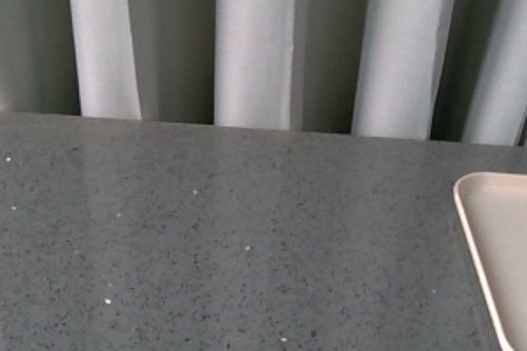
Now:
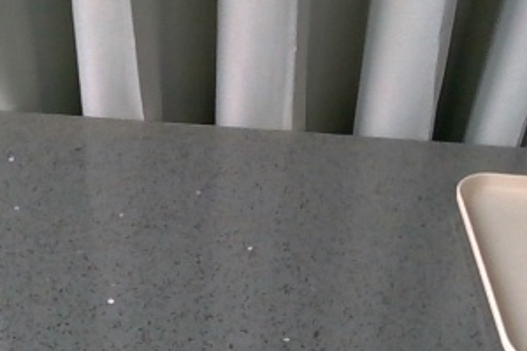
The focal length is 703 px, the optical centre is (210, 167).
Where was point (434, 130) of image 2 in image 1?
[432, 129]
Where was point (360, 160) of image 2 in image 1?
[358, 160]
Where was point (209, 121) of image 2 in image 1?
[208, 121]
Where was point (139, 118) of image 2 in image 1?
[137, 118]
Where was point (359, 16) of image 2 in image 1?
[356, 16]
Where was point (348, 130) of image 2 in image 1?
[346, 130]
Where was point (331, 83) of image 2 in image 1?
[328, 82]
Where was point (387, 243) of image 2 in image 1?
[385, 242]
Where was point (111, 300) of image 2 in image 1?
[108, 301]
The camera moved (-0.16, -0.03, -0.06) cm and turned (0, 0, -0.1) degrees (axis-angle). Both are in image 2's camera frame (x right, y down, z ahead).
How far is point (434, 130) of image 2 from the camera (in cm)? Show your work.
Match in image 1: (432, 129)
Lens distortion: small
Without the rotation = (432, 129) rotated by (0, 0, 0.1) degrees = (432, 129)
Shift in x = 432 - 434 = -2 px, too small to triangulate
Estimated depth ≈ 69.1 cm
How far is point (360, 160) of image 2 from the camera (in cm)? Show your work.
Match in image 1: (358, 160)
Lens distortion: small
Without the rotation = (358, 160) rotated by (0, 0, 0.1) degrees = (358, 160)
Shift in x = 358 - 360 = -2 px, too small to triangulate
Estimated depth ≈ 62.2 cm
